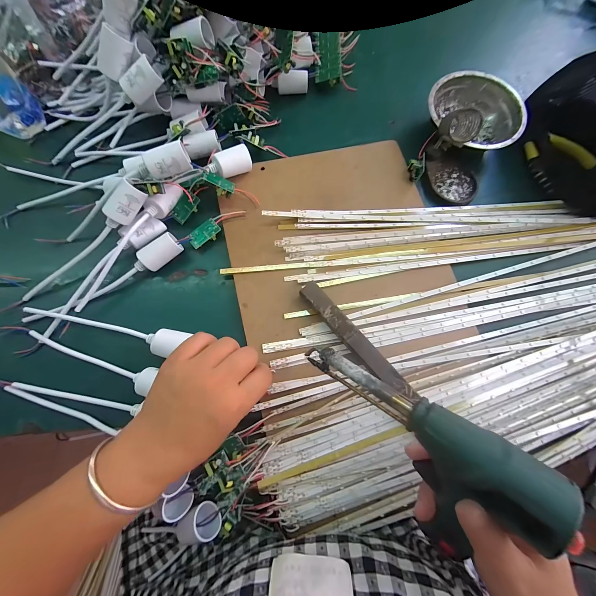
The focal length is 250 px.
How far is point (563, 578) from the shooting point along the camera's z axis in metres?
0.153

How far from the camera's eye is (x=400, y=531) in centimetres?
26.3

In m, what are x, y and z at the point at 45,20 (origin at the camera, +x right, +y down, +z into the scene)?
(-0.320, -0.353, 0.318)

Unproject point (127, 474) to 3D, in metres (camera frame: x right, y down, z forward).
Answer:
(-0.119, 0.123, 0.175)

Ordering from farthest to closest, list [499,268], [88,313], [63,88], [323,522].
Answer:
1. [63,88]
2. [499,268]
3. [88,313]
4. [323,522]

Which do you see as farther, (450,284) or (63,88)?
(63,88)

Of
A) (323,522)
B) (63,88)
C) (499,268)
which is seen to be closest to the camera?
(323,522)

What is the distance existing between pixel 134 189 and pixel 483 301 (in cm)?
41.0

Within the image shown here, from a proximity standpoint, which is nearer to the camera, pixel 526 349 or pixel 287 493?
pixel 287 493

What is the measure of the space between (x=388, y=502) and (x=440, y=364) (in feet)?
0.491

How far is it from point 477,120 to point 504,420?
30.7cm

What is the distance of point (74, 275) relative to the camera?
0.962 ft

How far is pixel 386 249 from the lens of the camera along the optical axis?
0.308m

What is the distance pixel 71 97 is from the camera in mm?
342

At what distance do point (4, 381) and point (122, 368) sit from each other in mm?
120

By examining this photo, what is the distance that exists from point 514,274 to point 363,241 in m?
0.187

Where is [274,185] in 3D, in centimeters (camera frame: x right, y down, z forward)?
(-3.2, -14.9, 33.1)

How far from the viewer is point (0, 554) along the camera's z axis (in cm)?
15.6

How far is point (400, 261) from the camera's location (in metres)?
0.305

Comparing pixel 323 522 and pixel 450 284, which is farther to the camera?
pixel 450 284

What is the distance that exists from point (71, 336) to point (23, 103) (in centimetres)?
31.5

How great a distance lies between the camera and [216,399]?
0.616 feet

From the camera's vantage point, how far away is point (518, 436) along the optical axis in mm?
261
